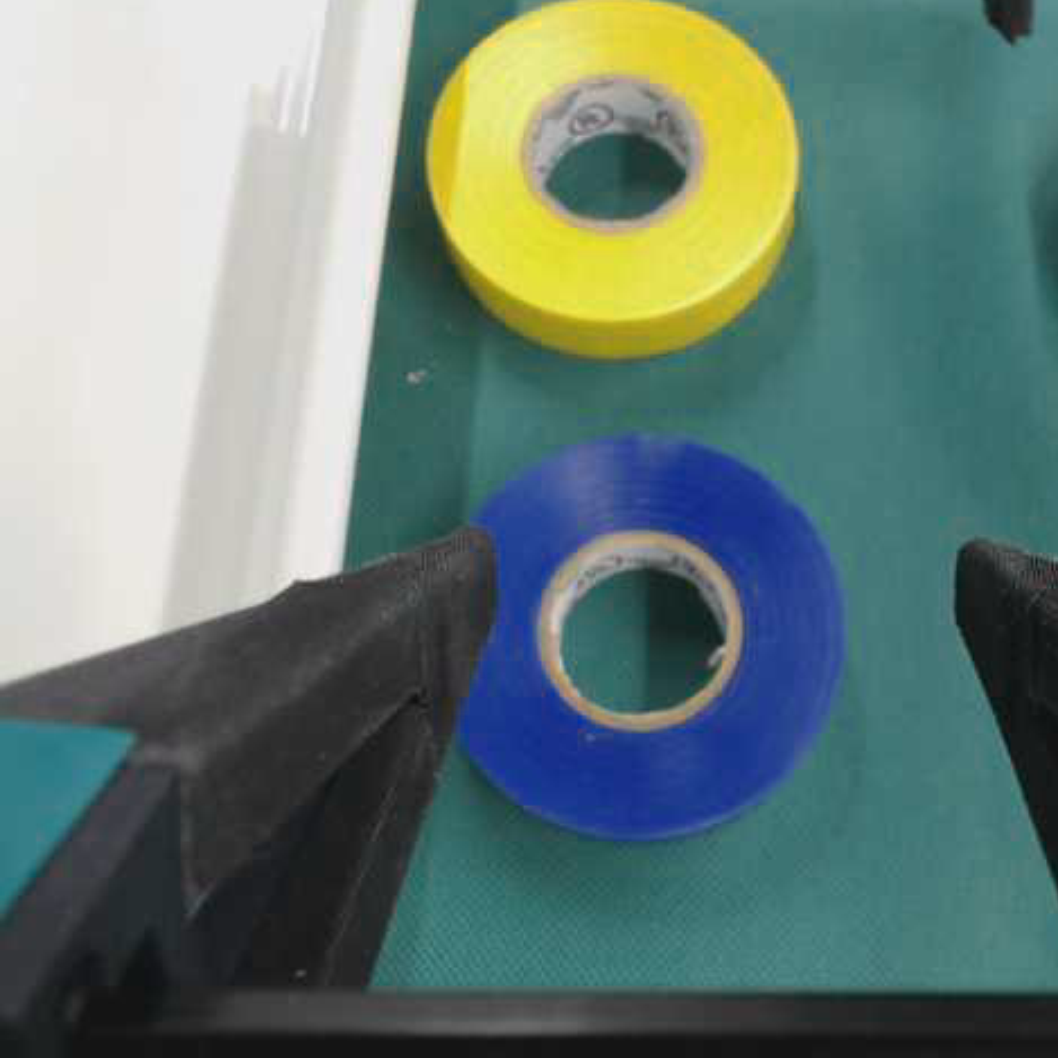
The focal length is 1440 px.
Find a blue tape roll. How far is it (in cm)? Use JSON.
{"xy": [598, 510], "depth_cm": 26.6}
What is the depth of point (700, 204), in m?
0.283
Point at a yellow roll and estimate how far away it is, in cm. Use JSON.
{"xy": [578, 71], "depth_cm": 29.2}
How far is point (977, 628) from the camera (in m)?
0.149
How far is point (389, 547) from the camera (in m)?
0.280
